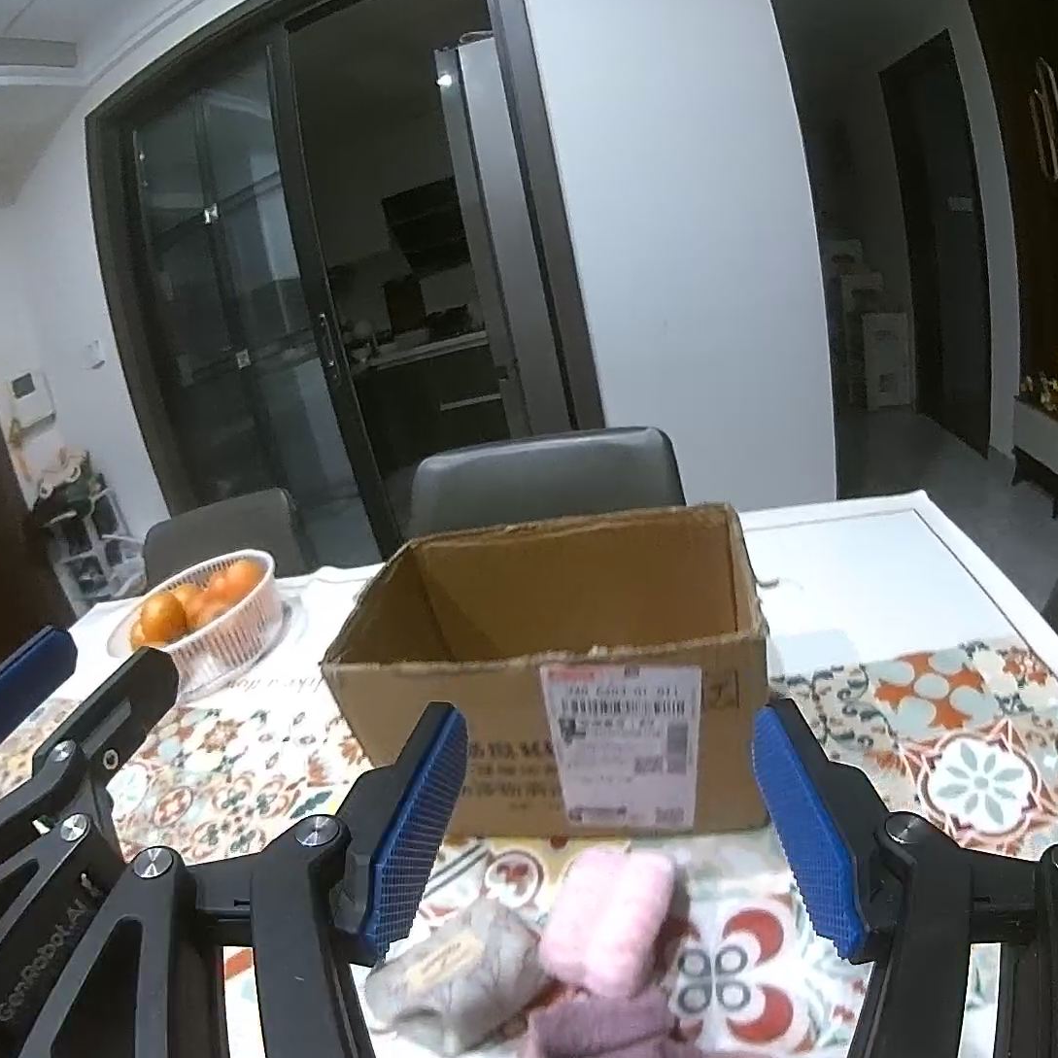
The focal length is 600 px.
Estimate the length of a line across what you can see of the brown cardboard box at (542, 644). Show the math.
Physical size: about 20.2 cm
Edge pixels: (539, 521), (549, 835)
Size in pixels = sqrt((549 - 539)^2 + (835 - 521)^2) = 314 px
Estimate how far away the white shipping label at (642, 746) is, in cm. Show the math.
Physical size: about 7.3 cm
Edge pixels: (552, 745), (698, 748)
Size in pixels = sqrt((698 - 552)^2 + (748 - 745)^2) = 146 px
Depth = focal length * physical size / size in pixels = 600 * 7.3 / 146 = 30.0 cm
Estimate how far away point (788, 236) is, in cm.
122.7
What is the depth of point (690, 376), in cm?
141.1
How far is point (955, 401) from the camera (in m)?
2.738
